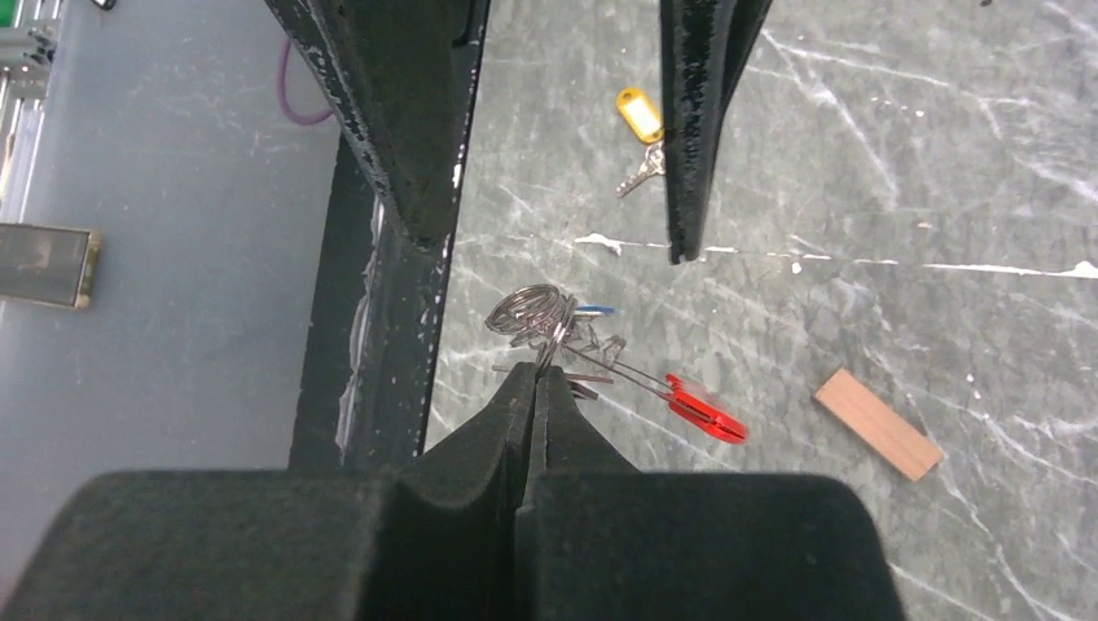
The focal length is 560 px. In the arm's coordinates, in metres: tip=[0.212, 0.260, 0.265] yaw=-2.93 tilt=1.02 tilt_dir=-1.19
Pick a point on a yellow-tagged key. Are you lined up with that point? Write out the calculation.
Yellow-tagged key: at (638, 110)
Where the gripper would land, going straight down: (650, 380)
Error right in the picture ≈ -0.004 m
Error up in the picture ≈ 0.198 m
Picture right, in the arm's axes = (cos(yaw), sin(yaw)) = (cos(-2.93), sin(-2.93)) = (-0.978, -0.210)
Picture up, in the arm's axes = (-sin(yaw), cos(yaw)) = (0.210, -0.978)
Move = error right × picture right + error up × picture up = -0.004 × (-0.978, -0.210) + 0.198 × (0.210, -0.978) = (0.045, -0.193) m
Target = tip + move = (0.212, 0.260) + (0.045, -0.193) = (0.257, 0.067) m
Distance to move = √(0.045² + (-0.193)²) = 0.198 m
Lined up (within 0.02 m)? 0.198 ≥ 0.02, so no
